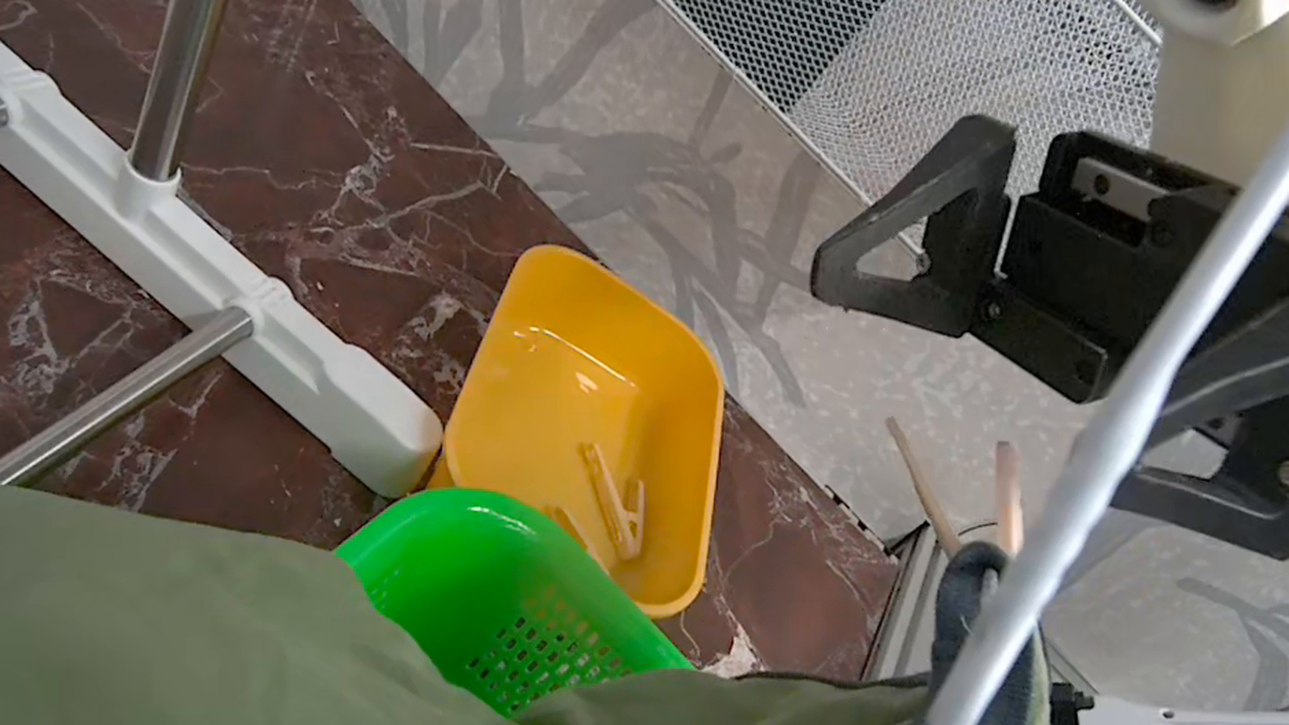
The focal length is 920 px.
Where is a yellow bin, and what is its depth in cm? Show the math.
Position in the image: (586, 413)
Opposite edges: (477, 351), (713, 493)
Apparent size = sqrt((713 - 477)**2 + (493 - 351)**2) = 275 px
Real size ~ 17.9 cm
Depth = focal length * real size / apparent size = 920 * 17.9 / 275 = 59.9 cm
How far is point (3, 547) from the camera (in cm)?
30.6
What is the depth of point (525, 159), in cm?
84.7
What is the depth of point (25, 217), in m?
0.48
